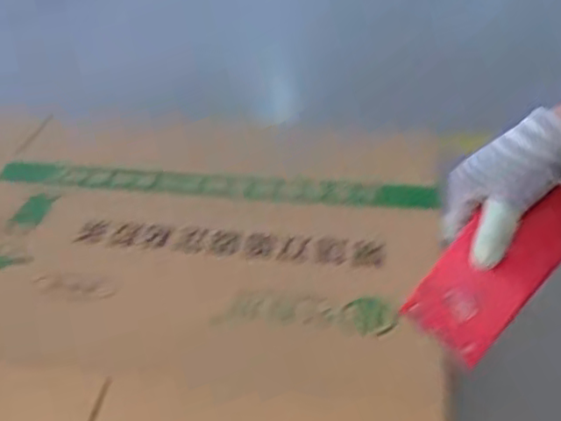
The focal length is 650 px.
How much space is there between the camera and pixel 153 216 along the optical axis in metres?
1.323

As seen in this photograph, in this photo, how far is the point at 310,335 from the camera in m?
1.076

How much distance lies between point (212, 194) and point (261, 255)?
21.9cm

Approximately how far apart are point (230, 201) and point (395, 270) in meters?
0.397

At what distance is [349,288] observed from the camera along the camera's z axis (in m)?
1.161

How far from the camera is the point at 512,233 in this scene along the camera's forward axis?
52.4 cm

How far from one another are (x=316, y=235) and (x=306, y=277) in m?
0.105

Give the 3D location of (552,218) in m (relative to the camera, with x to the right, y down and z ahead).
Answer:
(0.215, 0.007, 0.526)

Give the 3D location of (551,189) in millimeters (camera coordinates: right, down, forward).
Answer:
(214, -16, 526)

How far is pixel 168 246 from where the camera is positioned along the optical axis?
4.117 feet

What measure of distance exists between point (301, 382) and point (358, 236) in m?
0.357

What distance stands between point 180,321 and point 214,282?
0.116m

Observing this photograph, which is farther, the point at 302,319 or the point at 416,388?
the point at 302,319

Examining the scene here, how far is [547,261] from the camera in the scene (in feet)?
1.734

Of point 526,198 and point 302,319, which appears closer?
point 526,198

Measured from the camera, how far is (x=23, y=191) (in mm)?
1418

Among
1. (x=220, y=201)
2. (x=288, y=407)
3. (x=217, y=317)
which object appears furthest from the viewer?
(x=220, y=201)

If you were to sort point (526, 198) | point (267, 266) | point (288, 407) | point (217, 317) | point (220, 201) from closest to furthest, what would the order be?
1. point (526, 198)
2. point (288, 407)
3. point (217, 317)
4. point (267, 266)
5. point (220, 201)

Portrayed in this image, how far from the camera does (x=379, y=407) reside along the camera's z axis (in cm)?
96.3

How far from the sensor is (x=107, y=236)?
1.304 metres

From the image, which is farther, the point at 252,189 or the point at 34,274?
the point at 252,189

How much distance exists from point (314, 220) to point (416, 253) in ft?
0.699

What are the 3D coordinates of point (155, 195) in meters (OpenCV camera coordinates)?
(-0.266, -0.033, 1.369)
